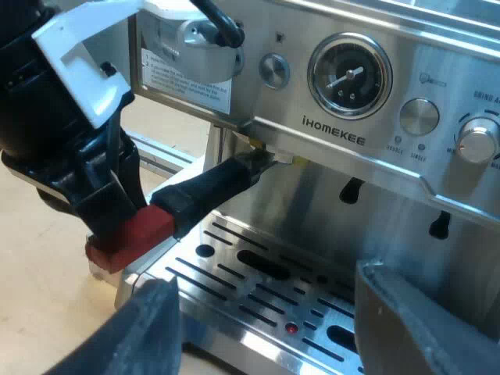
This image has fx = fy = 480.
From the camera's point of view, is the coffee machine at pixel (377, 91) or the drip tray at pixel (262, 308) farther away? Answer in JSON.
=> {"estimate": "drip tray"}
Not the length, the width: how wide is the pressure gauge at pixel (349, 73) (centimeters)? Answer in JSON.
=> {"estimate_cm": 4.6}
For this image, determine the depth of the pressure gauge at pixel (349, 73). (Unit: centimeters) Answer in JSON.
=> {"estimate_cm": 26.0}
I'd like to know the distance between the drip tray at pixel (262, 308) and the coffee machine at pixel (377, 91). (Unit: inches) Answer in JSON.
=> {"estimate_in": 9.0}
